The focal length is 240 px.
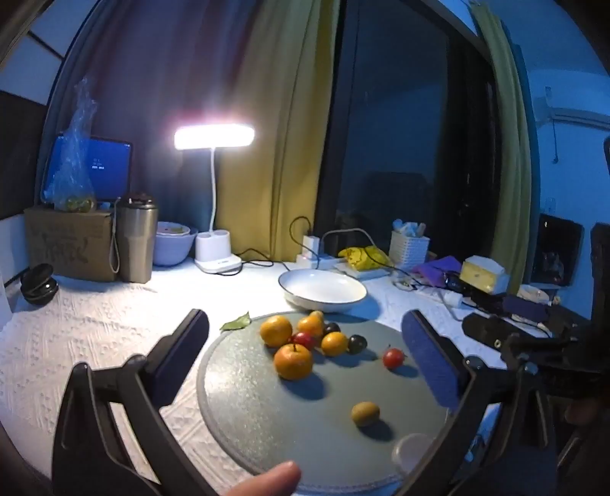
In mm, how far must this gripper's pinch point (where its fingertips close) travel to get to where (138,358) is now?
91

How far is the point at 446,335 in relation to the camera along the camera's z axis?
34.7 centimetres

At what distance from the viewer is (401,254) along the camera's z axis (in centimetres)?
66.5

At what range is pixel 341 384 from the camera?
23.3 cm

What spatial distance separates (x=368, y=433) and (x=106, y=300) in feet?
1.370

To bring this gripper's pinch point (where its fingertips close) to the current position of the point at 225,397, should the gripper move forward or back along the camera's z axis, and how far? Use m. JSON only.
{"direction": "forward", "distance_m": 0.060}

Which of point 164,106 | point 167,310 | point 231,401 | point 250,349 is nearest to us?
point 231,401

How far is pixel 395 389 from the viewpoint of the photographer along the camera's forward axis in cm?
22.3

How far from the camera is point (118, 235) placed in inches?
12.69

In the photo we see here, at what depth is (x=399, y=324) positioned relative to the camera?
383 mm

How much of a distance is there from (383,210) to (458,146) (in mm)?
685

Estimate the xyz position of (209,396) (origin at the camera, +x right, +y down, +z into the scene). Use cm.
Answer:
(-9.5, 15.1, 18.4)

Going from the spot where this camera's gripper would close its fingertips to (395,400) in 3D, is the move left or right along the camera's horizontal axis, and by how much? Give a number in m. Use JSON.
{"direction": "right", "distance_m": 0.103}

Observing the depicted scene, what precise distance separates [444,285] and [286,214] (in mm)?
460

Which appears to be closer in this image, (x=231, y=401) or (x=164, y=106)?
(x=231, y=401)

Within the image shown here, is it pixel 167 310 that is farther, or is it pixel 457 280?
pixel 457 280

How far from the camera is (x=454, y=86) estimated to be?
0.884 metres

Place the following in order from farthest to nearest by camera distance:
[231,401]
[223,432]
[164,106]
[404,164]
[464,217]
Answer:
[464,217]
[404,164]
[164,106]
[231,401]
[223,432]

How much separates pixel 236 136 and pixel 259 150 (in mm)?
122

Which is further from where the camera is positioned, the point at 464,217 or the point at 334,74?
the point at 464,217

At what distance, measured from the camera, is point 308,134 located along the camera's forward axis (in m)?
0.549

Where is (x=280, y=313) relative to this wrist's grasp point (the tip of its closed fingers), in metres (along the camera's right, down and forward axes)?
(-0.039, 0.078, 0.251)

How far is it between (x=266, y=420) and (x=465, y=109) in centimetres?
146.2

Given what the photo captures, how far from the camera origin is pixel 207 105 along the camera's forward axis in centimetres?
47.8

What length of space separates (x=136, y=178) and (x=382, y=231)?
0.853 metres

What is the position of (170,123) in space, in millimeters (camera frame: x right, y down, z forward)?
(-341, -314, 470)

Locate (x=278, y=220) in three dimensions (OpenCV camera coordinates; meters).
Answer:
(-0.067, -0.069, 0.623)
